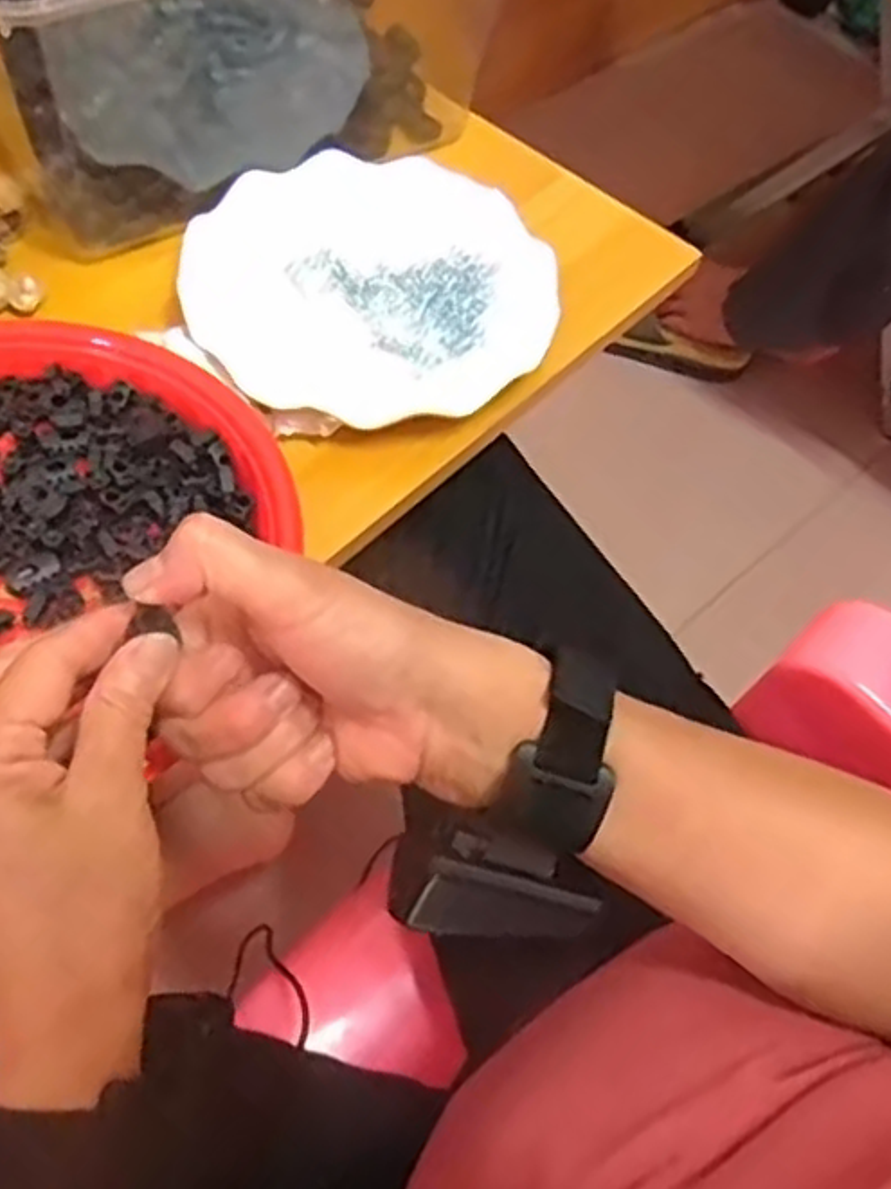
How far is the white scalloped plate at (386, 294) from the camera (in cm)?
53.3
